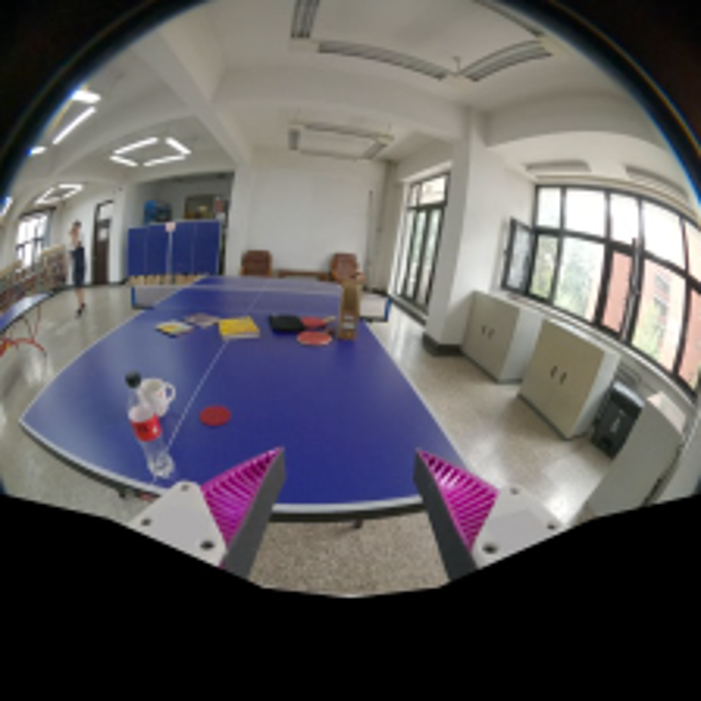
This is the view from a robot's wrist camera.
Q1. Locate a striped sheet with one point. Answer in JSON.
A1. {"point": null}

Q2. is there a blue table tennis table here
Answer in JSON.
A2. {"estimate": true}

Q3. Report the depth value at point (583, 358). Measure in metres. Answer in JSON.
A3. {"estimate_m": 1.80}

